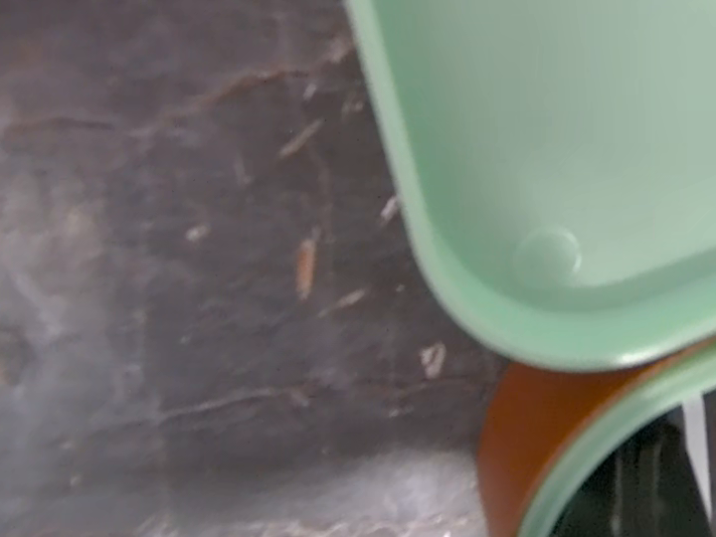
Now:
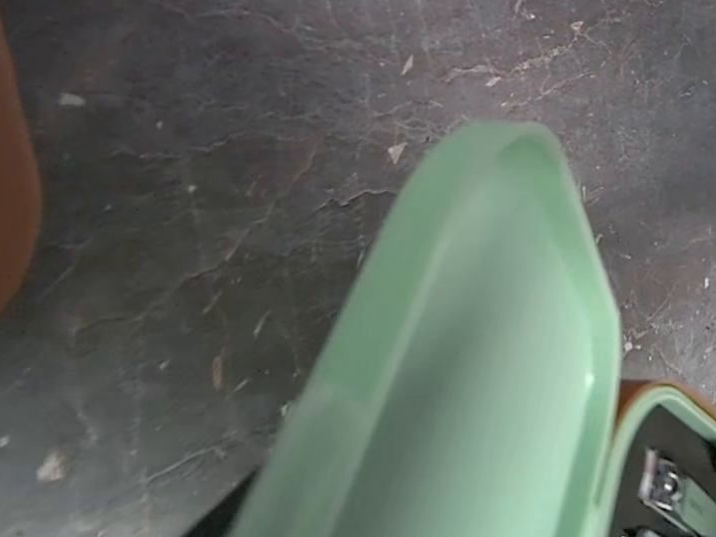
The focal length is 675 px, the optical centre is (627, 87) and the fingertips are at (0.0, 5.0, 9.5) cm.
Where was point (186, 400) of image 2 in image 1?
[239, 304]
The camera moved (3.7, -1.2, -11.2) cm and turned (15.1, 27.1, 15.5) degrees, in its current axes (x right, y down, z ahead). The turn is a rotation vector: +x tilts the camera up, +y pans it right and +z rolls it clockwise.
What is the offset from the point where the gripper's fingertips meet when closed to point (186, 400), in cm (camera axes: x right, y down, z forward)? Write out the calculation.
Same point in image 1: (239, 304)
Lens distortion: small
Corrected for the turn = (239, 304) rotated by (-15.1, -27.1, -15.5) degrees = (-407, 1017)
Disparity in y = 1017 - 400 = 617 px
Pixels from centre = 1017 - 87 = 930 px
Depth = (focal length · move down - pixels from centre · move ahead) / disparity = (675 · (-1.2) - 930 · (-11.2)) / 617 = (-810 - (-10416)) / 617 = 9606 / 617 = 15.6 cm
Right of the camera ≈ -10.3 cm
Down from the camera ≈ 6.8 cm
From the fingertips = (right, down, depth) - fingertips = (-10.3, 6.8, 15.6) - (0.0, 5.0, 9.5) = (-10.3, 1.8, 6.1) cm
Between the fingers? no
